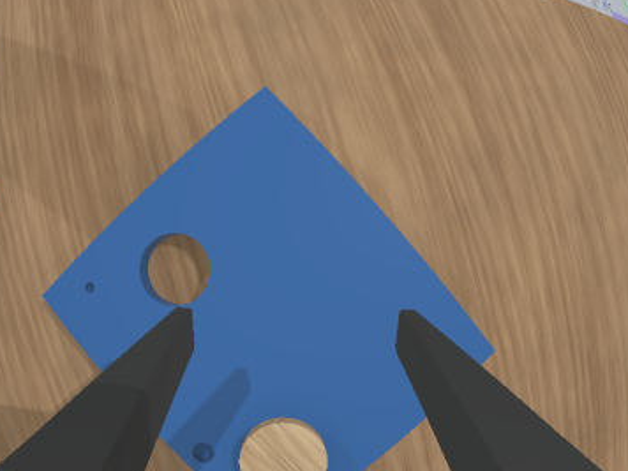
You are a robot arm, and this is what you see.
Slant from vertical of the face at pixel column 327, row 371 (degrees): 90°
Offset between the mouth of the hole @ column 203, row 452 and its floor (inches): 0.3 in
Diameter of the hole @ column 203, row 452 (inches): 0.5 in
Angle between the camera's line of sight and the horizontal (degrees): 84°
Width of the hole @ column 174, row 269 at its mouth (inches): 1.4 in
